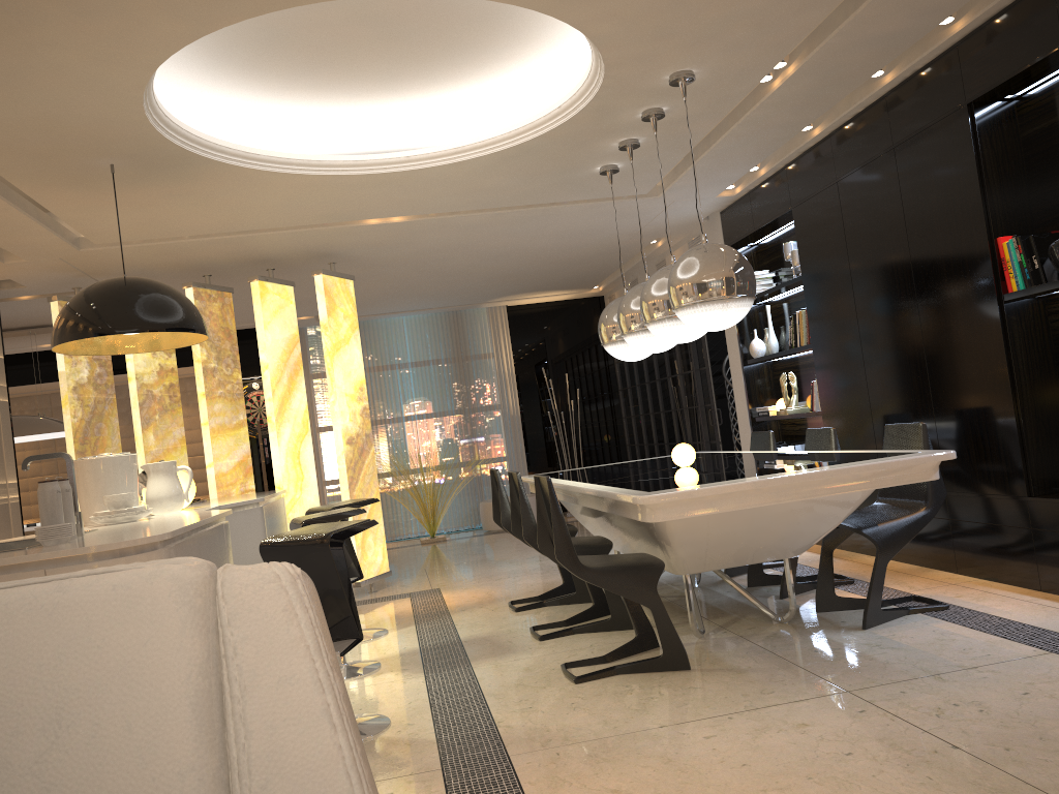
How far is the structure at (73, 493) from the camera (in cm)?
326.2
